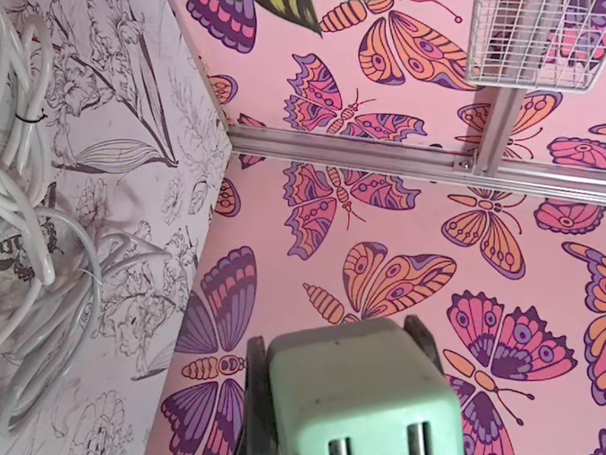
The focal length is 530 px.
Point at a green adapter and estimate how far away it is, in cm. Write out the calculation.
Location: (363, 399)
Edge pixels: (277, 432), (459, 403)
Span in pixels = sqrt((459 - 277)**2 + (432 - 403)**2) = 184 px
Physical span ~ 4.2 cm
Depth = focal length * physical span / span in pixels = 530 * 4.2 / 184 = 12.1 cm
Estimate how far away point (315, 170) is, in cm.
86.9
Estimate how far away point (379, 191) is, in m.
0.839
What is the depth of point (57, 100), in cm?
44.6
